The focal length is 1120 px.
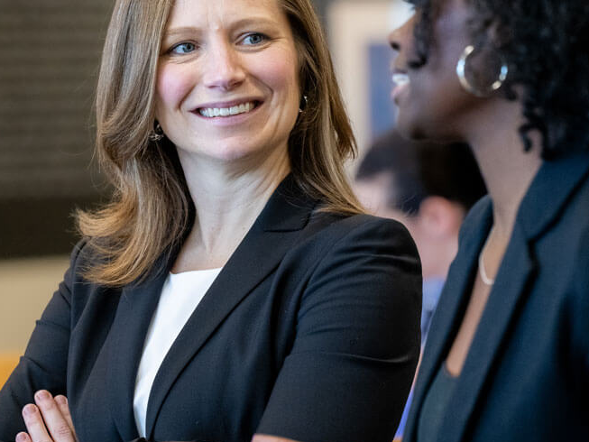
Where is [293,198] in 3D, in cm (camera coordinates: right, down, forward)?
(0, -4, 204)

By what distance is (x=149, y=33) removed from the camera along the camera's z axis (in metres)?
1.98

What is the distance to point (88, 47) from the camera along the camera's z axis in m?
5.41

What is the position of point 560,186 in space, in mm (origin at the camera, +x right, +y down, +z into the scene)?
(327, -43, 1366)

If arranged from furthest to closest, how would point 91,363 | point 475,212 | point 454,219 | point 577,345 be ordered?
point 454,219 > point 91,363 > point 475,212 > point 577,345

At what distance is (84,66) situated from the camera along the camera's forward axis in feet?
17.7

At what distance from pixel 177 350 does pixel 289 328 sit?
0.19 m

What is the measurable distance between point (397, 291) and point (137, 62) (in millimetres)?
622

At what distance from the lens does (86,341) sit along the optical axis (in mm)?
2068

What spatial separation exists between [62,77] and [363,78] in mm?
1527

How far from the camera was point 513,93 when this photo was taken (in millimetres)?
1386

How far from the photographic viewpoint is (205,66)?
1975 millimetres

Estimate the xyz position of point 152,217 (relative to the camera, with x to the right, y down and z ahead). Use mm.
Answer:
(-276, -6, 2183)

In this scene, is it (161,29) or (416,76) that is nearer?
(416,76)

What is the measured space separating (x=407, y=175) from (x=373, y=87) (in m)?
2.29

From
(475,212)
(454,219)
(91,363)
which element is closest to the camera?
(475,212)

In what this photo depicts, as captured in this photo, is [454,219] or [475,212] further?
[454,219]

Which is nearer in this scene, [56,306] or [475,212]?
[475,212]

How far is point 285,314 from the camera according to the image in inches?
73.5

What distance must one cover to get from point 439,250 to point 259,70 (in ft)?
5.53

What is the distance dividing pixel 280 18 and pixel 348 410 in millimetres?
747

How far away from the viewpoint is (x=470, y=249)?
1.64m

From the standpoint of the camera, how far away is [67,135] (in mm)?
5401
